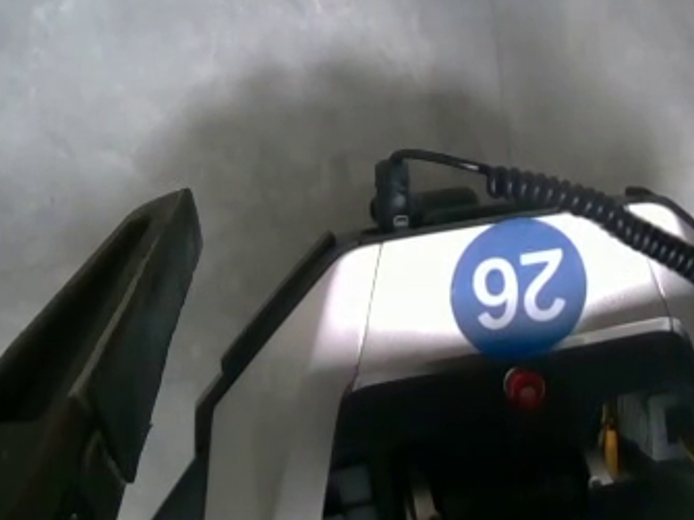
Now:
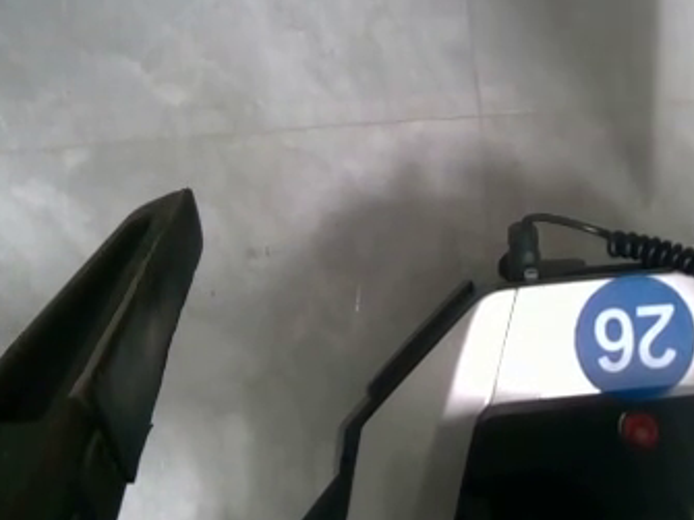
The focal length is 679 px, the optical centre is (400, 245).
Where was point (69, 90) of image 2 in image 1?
[49, 194]
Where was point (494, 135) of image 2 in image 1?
hidden
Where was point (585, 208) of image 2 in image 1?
hidden
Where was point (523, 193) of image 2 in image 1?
hidden
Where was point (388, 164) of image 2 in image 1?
hidden
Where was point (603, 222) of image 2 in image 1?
hidden
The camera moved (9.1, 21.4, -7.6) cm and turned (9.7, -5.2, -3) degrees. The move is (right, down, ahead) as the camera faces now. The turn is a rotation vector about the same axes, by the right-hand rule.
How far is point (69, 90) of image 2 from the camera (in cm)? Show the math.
Same point in image 1: (49, 194)
Lens distortion: small
With the camera's turn undone = (49, 194) rotated by (-9.7, 5.2, 3) degrees = (124, 293)
Parallax in y = 293 - 90 = 203 px
Pixels from centre = 293 - 245 = 48 px
Depth = (focal length * move down - pixels from centre * move ahead) / parallax = (679 * 21.4 - 48 * (-7.6)) / 203 = (14530.6 - (-364.8)) / 203 = 14895.4 / 203 = 73.4 cm
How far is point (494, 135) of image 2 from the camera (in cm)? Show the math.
Same point in image 1: hidden, so can't triangulate
Depth by eye: about 77.2 cm
